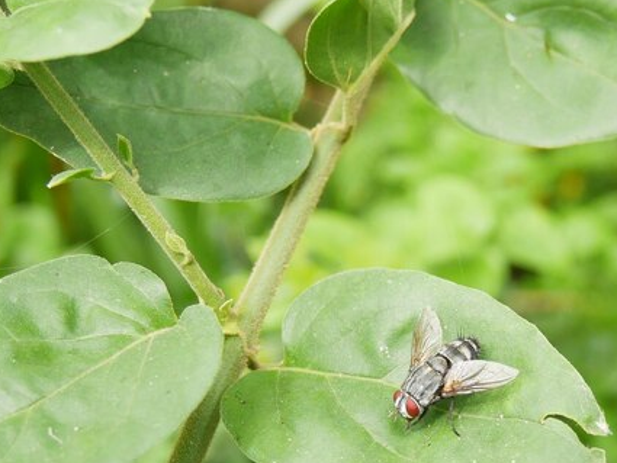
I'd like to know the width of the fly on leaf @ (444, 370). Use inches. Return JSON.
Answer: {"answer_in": 0.5}
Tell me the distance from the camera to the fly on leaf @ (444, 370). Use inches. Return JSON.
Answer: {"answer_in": 6.7}
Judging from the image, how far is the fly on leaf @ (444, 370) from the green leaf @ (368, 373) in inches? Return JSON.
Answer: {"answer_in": 0.3}
